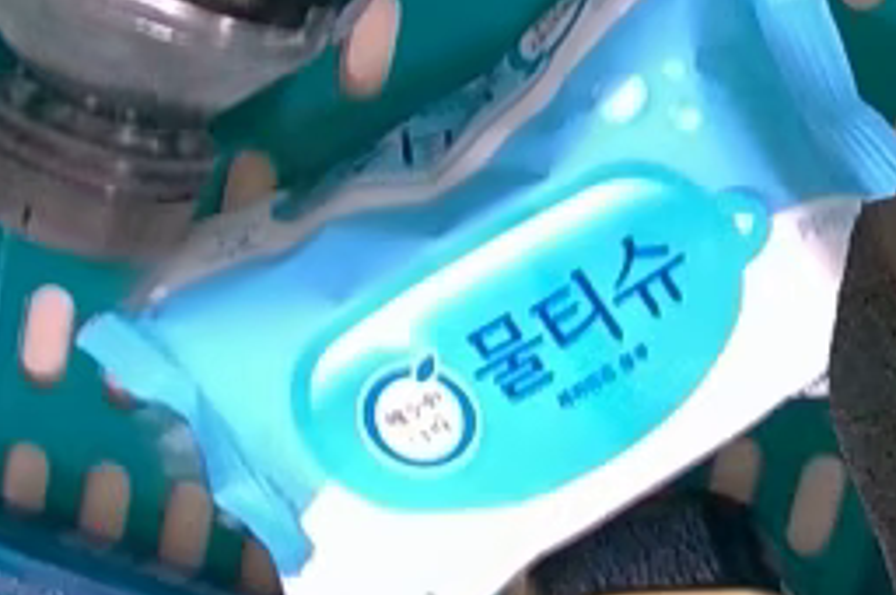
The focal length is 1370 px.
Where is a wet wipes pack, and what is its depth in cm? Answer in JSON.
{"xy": [449, 355], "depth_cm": 22.1}
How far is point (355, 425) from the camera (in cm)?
22.6
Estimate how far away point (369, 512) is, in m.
0.23
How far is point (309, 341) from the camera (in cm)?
22.4
